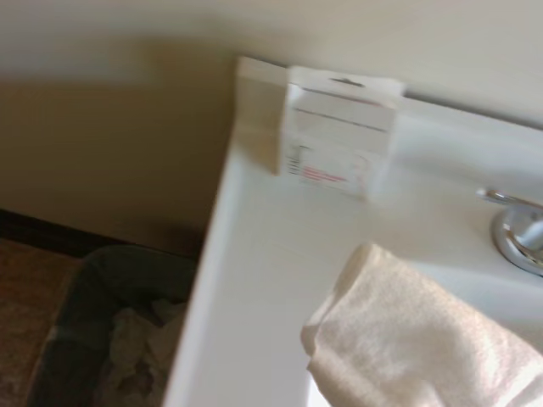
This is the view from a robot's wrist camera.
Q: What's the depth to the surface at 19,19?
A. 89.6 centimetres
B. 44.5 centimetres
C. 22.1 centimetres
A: B. 44.5 centimetres
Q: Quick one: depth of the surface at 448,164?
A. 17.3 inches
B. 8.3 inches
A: A. 17.3 inches
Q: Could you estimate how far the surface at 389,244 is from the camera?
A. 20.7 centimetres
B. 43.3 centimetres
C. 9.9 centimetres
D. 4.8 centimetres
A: B. 43.3 centimetres
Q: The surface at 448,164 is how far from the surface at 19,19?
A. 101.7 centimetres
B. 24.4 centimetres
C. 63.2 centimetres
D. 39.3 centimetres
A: D. 39.3 centimetres
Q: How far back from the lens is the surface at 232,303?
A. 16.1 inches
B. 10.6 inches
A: A. 16.1 inches
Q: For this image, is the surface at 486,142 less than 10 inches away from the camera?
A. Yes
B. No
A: B. No
